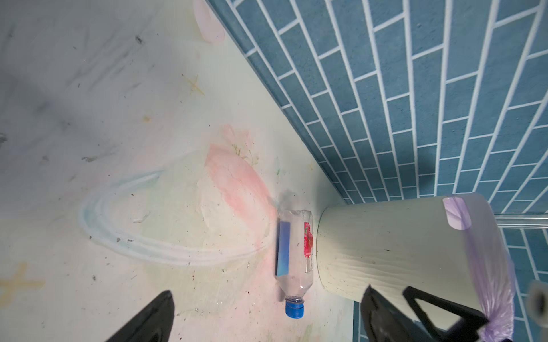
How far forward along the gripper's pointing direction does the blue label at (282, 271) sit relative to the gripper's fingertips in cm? 17.5 centimetres.
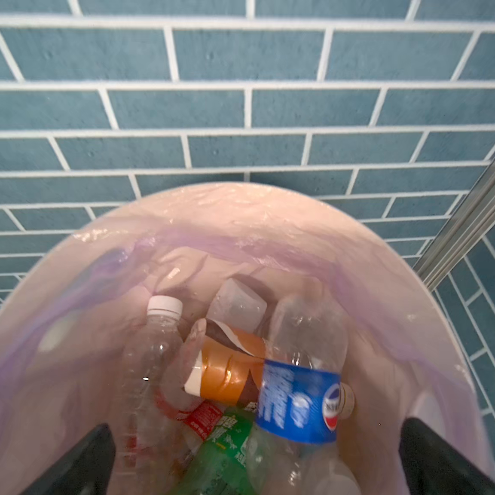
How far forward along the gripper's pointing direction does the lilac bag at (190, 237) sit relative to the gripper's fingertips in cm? 18.6 centimetres.
